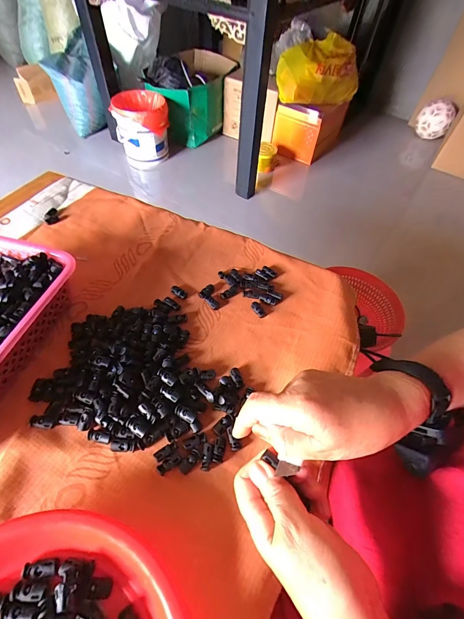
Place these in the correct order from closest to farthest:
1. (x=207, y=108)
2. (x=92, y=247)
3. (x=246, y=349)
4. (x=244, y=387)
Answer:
(x=244, y=387) < (x=246, y=349) < (x=92, y=247) < (x=207, y=108)

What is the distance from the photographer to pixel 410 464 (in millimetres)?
275

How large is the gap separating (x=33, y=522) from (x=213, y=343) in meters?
0.261

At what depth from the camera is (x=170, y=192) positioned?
1703 mm

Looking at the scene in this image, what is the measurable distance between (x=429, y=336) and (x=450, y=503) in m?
2.214

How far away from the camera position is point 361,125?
6.350 feet

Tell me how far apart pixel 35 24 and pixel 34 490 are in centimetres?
264.3

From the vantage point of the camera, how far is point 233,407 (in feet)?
1.205

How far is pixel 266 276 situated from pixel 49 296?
31.9cm

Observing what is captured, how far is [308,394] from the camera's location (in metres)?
0.244

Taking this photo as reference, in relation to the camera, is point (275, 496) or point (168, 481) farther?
point (168, 481)

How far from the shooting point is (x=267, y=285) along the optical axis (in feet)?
1.607

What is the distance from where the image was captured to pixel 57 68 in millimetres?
1498

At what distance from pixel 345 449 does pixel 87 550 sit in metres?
0.248

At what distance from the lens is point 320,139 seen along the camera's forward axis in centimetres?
174.4

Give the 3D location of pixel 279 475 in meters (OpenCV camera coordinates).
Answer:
(0.039, 0.136, 0.245)

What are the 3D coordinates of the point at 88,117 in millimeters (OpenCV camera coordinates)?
(-788, -1055, 1642)

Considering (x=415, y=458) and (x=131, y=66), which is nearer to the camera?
(x=415, y=458)

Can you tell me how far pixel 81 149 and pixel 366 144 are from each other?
181.3 centimetres

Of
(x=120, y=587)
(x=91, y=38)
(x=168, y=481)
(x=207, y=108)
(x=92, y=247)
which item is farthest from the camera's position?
(x=207, y=108)

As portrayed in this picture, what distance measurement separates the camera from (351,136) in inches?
75.79

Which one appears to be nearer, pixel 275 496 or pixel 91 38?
pixel 275 496

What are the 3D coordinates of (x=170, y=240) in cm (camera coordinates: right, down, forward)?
(-11.3, -12.5, 54.4)
